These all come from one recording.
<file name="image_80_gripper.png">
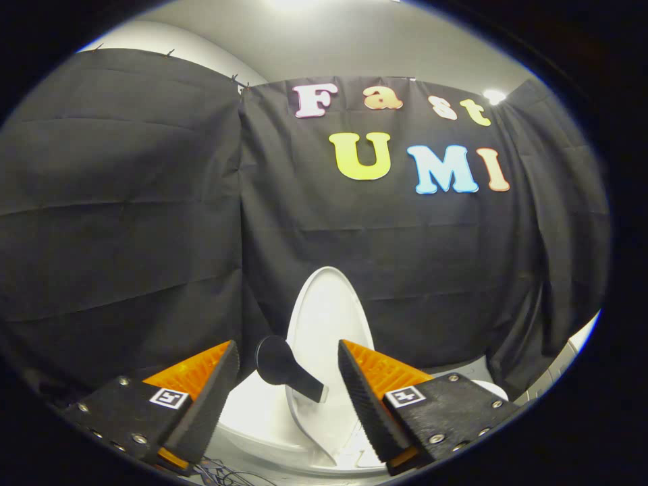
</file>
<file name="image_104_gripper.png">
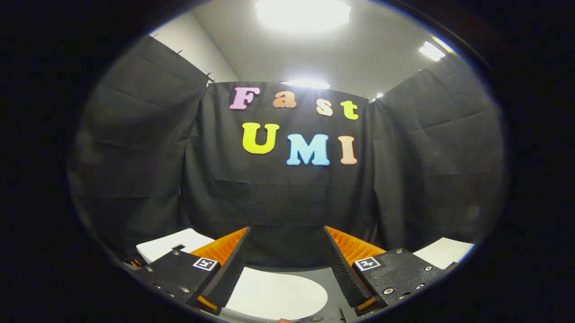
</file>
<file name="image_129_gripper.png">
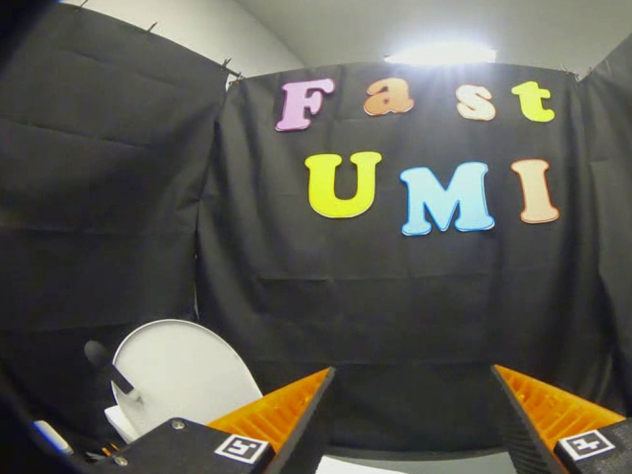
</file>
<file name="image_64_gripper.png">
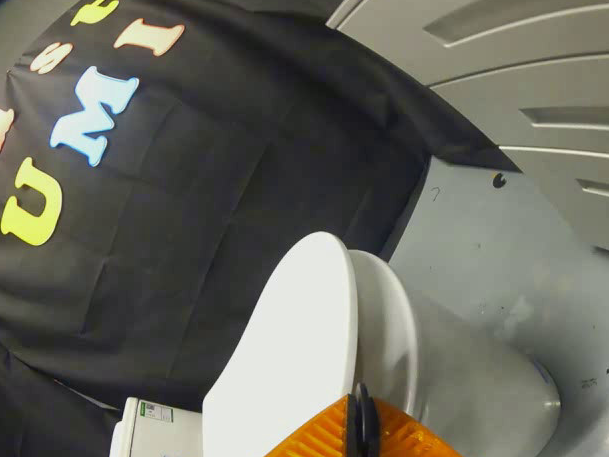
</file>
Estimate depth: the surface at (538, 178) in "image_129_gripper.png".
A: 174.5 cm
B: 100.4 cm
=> B
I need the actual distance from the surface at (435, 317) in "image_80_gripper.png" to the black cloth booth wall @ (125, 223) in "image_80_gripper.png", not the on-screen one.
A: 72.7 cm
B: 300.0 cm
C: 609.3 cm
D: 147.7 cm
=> D
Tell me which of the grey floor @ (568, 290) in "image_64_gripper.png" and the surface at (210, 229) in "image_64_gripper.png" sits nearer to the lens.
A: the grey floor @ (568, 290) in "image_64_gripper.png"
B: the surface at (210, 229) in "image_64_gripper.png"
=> A
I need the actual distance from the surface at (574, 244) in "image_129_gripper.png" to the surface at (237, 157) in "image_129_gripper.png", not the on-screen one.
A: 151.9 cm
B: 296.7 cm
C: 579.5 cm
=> A
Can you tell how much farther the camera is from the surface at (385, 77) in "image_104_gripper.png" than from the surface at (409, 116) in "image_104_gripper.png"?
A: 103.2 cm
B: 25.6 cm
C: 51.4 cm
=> A
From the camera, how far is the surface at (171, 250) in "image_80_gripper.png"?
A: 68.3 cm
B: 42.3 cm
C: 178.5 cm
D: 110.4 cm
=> A
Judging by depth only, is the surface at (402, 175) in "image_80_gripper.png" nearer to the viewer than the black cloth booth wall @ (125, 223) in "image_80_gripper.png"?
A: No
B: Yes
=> A
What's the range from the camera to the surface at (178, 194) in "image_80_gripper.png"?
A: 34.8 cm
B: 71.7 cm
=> B
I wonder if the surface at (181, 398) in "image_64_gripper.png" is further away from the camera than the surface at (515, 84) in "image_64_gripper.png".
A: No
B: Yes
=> B
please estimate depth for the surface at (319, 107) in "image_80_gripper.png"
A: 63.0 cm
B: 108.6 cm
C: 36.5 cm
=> B
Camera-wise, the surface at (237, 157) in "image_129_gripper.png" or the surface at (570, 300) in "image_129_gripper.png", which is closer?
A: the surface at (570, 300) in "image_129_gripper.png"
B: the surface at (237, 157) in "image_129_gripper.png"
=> A
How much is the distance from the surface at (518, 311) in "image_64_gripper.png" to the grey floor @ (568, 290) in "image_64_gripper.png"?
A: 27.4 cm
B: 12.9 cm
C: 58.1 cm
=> B
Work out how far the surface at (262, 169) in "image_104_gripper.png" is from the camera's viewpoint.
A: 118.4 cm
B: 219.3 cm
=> A
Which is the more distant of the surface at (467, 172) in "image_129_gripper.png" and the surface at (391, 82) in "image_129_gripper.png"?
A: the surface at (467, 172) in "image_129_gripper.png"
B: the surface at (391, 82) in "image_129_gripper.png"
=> B
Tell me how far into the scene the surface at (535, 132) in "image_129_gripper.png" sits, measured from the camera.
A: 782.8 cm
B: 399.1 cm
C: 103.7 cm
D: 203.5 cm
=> C
